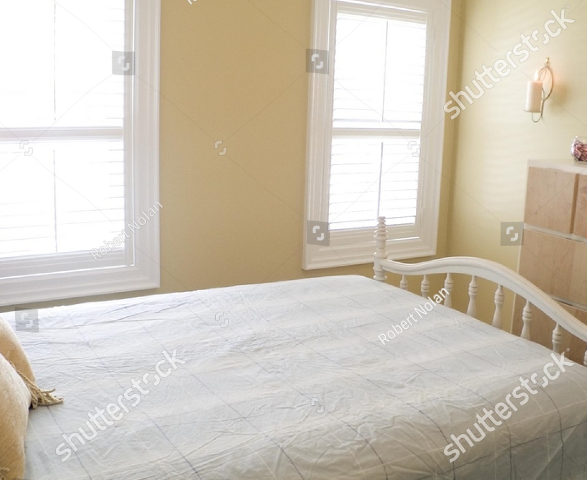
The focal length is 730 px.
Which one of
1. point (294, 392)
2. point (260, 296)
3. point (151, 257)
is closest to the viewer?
point (294, 392)

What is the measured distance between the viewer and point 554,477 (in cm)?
202

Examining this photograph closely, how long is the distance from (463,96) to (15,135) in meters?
2.74

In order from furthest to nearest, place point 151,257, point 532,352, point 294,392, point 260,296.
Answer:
1. point 151,257
2. point 260,296
3. point 532,352
4. point 294,392

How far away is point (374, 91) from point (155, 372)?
2.66 metres

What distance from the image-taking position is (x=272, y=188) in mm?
4072

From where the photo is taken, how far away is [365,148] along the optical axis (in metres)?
4.39

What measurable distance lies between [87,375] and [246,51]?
7.28 ft

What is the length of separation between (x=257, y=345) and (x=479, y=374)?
73cm

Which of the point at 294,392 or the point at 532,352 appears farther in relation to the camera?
the point at 532,352

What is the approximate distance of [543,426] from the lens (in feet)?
6.65

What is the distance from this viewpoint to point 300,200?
419 centimetres

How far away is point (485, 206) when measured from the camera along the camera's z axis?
15.0 ft

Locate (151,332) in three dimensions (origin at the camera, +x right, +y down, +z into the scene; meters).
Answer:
(-0.49, 0.32, 2.55)

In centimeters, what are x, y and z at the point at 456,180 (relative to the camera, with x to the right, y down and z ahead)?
(107, -39, 478)

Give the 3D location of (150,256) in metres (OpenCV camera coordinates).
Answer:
(-0.73, 0.09, 3.74)

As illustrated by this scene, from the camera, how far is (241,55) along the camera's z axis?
3851 millimetres

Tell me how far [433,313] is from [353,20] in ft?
6.74

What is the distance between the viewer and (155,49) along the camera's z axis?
11.8 feet

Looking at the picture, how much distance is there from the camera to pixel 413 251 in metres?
4.67

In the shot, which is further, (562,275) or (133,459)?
(562,275)

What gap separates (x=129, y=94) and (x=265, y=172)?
85 cm

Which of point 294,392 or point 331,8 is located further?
point 331,8
